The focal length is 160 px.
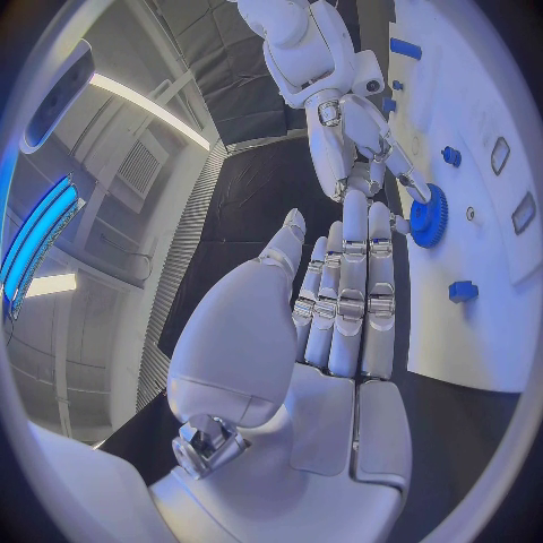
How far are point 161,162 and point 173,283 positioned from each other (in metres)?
1.60

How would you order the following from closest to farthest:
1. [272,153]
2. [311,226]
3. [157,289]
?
[311,226] < [272,153] < [157,289]

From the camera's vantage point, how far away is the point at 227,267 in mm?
971

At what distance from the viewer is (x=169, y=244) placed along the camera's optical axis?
1490 mm

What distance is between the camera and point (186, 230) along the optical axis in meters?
1.43

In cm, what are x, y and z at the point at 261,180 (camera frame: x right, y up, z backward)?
(-8.8, 53.7, -104.1)

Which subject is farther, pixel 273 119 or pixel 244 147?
pixel 244 147

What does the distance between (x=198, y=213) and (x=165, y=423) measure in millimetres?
1435

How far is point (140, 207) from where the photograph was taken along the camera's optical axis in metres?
1.60

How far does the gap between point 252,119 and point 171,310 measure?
1398mm

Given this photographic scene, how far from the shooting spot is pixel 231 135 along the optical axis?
113.8 cm

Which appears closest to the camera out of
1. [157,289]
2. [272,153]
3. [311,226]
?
[311,226]

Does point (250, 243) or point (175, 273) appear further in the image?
point (175, 273)

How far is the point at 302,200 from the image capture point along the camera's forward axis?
2.803 ft

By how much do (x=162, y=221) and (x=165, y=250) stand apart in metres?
0.45

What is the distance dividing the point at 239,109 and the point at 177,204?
1.26m

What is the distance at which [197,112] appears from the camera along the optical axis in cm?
167.6

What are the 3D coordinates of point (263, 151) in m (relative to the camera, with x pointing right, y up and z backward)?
(-0.092, 0.813, -1.134)

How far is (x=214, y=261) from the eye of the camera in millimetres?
1050

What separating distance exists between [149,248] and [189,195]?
0.75m

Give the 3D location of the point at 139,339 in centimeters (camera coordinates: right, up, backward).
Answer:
(-155.5, -62.1, -132.5)

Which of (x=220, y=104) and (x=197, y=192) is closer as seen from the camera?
(x=220, y=104)

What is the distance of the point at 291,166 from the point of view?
3.164ft
